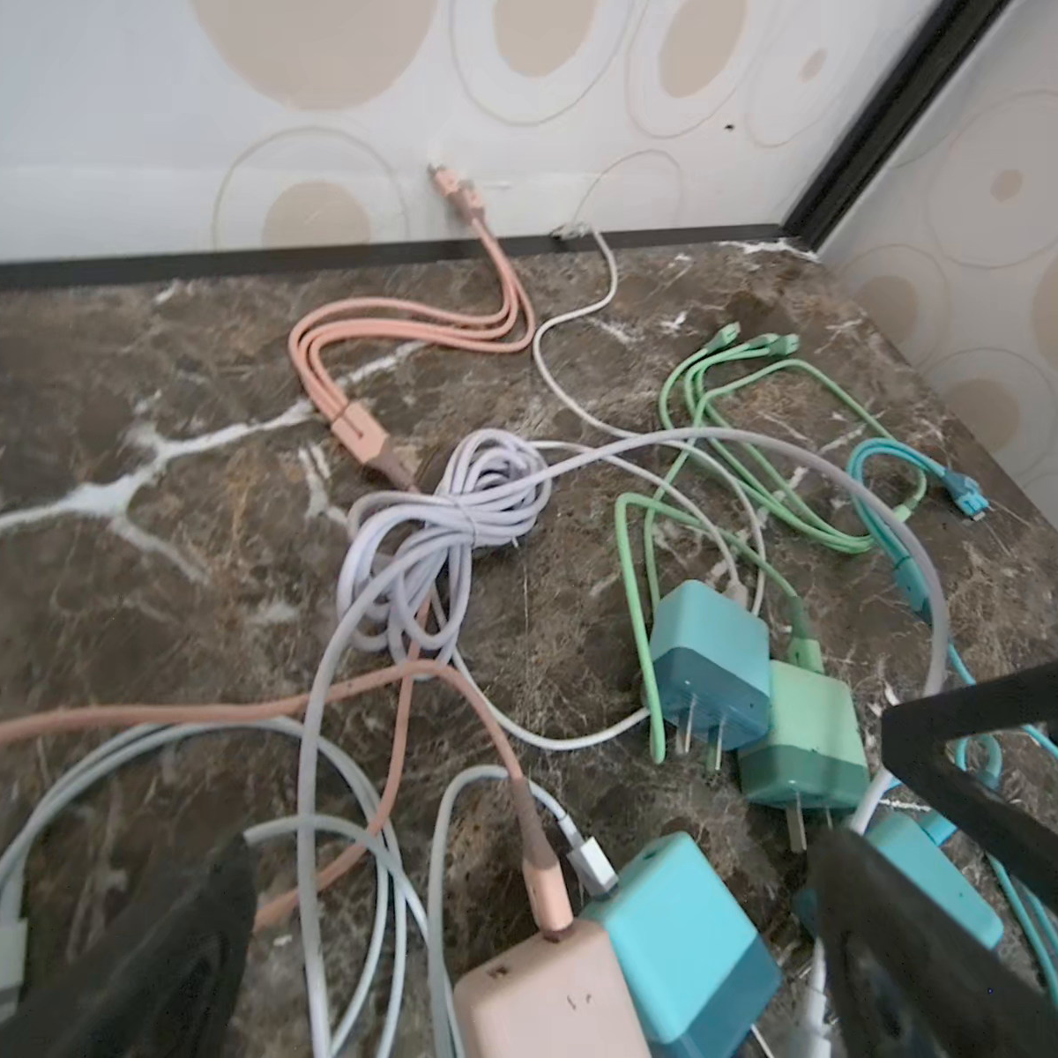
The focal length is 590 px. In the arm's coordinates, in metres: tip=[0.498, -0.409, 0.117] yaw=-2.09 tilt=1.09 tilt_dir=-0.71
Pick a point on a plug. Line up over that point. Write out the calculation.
Plug: at (700, 972)
Going straight down, the gripper lands at: (411, 910)
Error right in the picture ≈ 0.077 m
Error up in the picture ≈ -0.014 m
Picture right, in the arm's axes = (cos(yaw), sin(yaw)) = (cos(-2.09), sin(-2.09)) = (-0.496, -0.868)
Picture up, in the arm's axes = (-sin(yaw), cos(yaw)) = (0.868, -0.496)
Move = error right · picture right + error up · picture up = 0.077 · (-0.496, -0.868) + (-0.014) · (0.868, -0.496) = (-0.050, -0.060) m
Goal = tip + move = (0.498, -0.409) + (-0.050, -0.060) = (0.448, -0.469) m
Length of the move = √((-0.050)² + (-0.060)²) = 0.078 m
Lined up before the move (within 0.02 m)? 0.078 ≥ 0.02, so no
